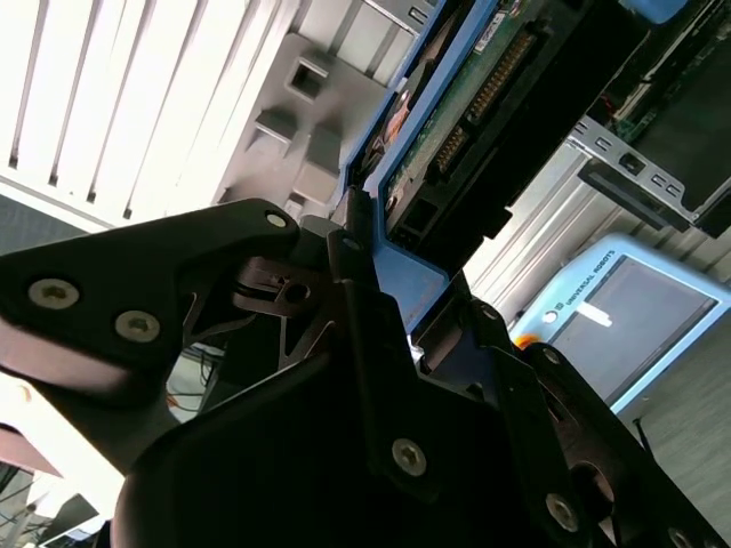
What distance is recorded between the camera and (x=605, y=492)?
0.096 m

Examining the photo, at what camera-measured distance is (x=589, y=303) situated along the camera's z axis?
535mm

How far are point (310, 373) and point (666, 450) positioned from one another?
2.520 metres

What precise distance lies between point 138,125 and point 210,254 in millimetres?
435

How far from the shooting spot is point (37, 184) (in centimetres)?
48.0

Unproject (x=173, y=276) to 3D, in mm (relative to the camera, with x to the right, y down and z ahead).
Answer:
(-34, 1, 80)

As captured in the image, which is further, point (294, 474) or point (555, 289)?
point (555, 289)

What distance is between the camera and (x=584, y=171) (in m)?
0.352

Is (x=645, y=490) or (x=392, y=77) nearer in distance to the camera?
(x=645, y=490)

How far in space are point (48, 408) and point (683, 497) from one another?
11.7 cm

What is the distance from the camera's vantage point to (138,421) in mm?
68

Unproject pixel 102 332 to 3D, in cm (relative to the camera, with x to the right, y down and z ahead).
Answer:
(-3.8, 0.9, 6.6)

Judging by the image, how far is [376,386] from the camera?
0.074 m

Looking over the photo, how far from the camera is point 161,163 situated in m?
0.473

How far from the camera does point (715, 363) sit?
1.762m

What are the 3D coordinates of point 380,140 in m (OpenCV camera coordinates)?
(0.008, -0.059, 0.204)

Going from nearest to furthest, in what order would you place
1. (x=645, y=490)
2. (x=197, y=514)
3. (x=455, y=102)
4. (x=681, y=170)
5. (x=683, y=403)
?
(x=197, y=514) < (x=645, y=490) < (x=455, y=102) < (x=681, y=170) < (x=683, y=403)

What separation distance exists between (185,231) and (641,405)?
7.332 ft

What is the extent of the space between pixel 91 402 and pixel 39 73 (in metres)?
0.493

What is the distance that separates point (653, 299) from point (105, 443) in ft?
2.023

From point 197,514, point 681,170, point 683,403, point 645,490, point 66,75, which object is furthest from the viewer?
point 683,403

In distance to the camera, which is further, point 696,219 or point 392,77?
point 392,77

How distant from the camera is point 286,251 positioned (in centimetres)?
10.6
